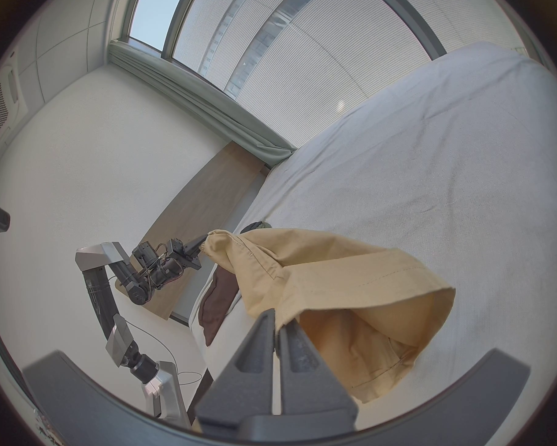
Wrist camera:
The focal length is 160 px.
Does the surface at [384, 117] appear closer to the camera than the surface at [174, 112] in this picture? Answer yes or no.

Yes

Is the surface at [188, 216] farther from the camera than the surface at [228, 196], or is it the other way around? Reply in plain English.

In terms of distance to the camera, between the surface at [188, 216] and the surface at [228, 196] the larger belongs to the surface at [228, 196].

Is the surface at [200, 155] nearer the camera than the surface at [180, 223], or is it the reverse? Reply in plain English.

The surface at [200, 155] and the surface at [180, 223] differ in depth, and the closer of them is the surface at [180, 223].

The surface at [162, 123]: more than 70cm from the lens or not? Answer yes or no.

Yes

